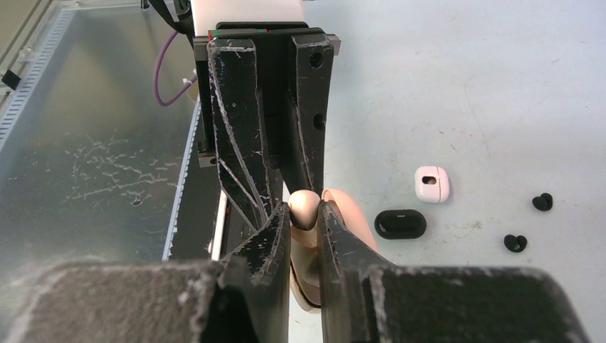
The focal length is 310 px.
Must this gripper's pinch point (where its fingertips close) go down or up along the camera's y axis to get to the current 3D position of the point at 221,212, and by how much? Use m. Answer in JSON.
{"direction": "down", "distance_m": 0.041}

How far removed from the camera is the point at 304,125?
16.7 centimetres

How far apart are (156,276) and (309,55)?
13.9 cm

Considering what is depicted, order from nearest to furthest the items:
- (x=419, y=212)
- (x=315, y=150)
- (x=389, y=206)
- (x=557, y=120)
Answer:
1. (x=315, y=150)
2. (x=419, y=212)
3. (x=389, y=206)
4. (x=557, y=120)

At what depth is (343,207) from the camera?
5.75 inches

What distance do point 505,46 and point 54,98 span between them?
848mm

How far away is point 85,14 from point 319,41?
805mm

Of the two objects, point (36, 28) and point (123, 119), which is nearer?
point (123, 119)

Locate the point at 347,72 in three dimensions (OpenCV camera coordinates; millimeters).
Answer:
(76, -180, 556)

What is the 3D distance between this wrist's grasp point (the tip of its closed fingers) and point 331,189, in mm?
17

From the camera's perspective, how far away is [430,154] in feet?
1.53

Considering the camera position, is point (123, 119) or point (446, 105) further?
point (123, 119)

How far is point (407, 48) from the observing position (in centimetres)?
57.2

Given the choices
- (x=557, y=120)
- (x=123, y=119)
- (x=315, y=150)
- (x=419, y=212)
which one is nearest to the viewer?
(x=315, y=150)

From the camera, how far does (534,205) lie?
41.4cm

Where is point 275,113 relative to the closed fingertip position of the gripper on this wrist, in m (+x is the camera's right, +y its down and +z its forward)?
(-0.018, -0.053, 0.038)

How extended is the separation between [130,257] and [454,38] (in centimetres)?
66.0

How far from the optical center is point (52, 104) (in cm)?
57.3

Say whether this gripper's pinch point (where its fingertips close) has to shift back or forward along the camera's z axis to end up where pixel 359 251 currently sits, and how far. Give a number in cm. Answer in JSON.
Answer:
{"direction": "back", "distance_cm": 6.3}

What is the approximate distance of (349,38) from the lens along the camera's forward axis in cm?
59.6

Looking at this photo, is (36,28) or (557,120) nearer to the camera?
(557,120)

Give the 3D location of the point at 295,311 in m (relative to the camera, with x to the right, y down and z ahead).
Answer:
(-0.013, 0.174, 0.380)

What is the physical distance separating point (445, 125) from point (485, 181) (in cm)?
10.7

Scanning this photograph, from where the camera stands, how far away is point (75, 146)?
20.53 inches

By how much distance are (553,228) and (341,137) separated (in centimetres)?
31.2

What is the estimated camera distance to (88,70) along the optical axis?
611mm

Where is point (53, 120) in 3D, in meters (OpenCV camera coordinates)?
(-0.459, -0.094, 0.555)
